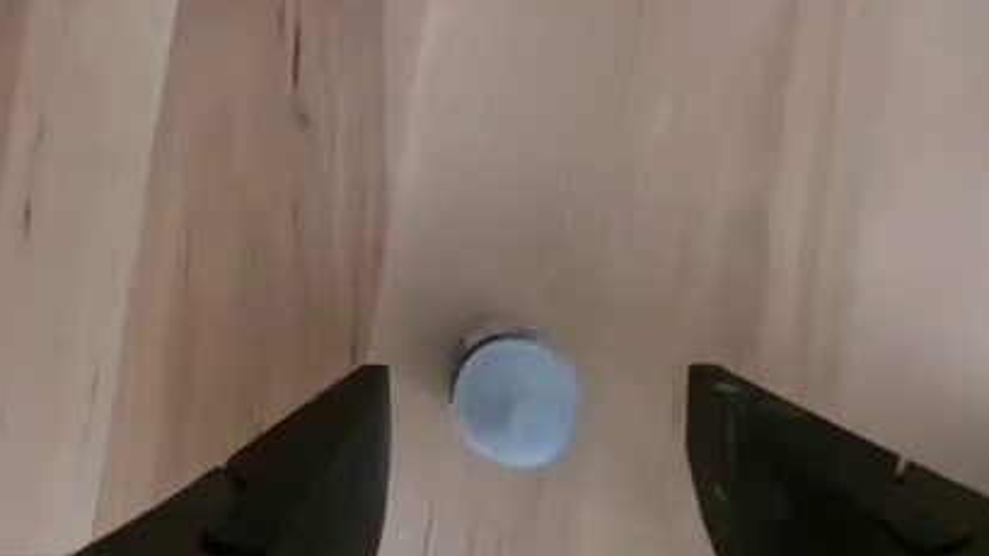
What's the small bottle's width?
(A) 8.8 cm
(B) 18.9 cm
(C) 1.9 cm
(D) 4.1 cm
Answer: C
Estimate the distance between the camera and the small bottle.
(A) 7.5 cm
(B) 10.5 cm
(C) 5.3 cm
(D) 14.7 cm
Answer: B
